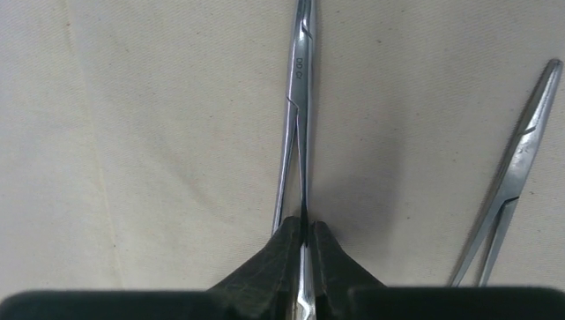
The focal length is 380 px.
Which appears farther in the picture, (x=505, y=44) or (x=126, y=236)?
(x=126, y=236)

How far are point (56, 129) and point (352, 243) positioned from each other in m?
0.13

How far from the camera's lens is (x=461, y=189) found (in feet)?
0.40

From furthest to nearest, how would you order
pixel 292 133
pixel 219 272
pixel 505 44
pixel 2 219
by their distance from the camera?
pixel 2 219, pixel 219 272, pixel 292 133, pixel 505 44

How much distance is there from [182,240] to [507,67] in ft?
0.46

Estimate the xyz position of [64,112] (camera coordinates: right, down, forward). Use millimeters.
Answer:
(-85, -19, 158)

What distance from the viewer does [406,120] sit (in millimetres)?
118

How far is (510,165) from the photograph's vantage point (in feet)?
0.37

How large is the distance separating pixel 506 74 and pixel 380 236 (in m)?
0.07

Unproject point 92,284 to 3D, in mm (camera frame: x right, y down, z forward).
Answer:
(-98, 64, 200)

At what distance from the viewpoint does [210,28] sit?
0.13 metres

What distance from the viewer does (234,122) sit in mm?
137

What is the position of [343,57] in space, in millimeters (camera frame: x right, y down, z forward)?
(19, -31, 117)

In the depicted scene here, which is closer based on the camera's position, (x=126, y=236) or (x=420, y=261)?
(x=420, y=261)

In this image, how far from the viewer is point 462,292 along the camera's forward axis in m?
0.03

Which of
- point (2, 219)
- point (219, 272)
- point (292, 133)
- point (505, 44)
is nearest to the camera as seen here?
point (505, 44)

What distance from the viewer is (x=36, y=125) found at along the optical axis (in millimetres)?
165

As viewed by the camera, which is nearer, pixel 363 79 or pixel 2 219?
pixel 363 79

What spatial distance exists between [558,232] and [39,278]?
9.62 inches

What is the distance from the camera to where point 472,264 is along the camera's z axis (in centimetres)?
13.2

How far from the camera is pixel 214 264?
0.553ft

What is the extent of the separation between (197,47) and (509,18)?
9.3cm
